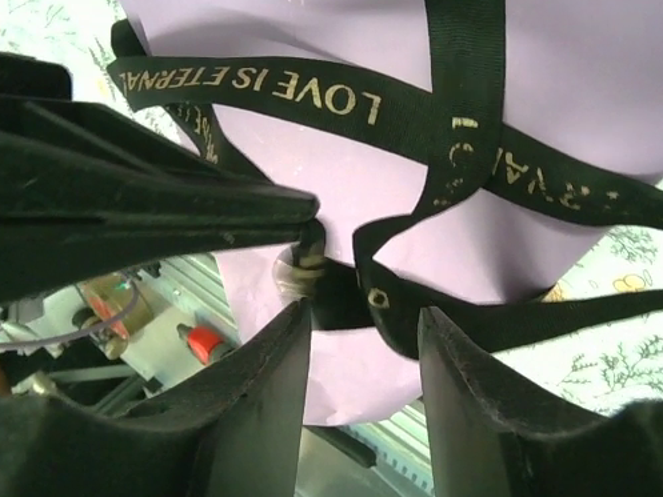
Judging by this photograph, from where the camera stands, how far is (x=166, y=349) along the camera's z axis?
30.40 inches

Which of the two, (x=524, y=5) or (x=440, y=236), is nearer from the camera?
(x=524, y=5)

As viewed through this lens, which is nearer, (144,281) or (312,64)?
(312,64)

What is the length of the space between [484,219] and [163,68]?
139 millimetres

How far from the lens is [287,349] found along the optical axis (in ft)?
0.355

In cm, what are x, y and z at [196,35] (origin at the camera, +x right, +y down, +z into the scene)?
(-5.5, -8.8, 22.0)

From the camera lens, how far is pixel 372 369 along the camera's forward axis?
0.301 meters

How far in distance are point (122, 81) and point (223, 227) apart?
0.132 m

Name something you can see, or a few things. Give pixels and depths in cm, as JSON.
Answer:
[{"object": "ribbon", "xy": [474, 129], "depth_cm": 16.8}]

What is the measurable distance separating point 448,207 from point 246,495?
5.17 inches

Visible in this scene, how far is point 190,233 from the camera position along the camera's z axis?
12.7cm

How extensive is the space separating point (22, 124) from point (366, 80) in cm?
10.3

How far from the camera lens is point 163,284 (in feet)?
2.055

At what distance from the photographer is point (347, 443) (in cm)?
51.1

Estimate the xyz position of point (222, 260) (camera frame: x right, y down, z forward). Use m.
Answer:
(-0.060, 0.007, 0.296)

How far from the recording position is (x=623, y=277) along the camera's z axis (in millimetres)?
211

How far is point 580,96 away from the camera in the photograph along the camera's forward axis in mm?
143

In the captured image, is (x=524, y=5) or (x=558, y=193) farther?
(x=558, y=193)
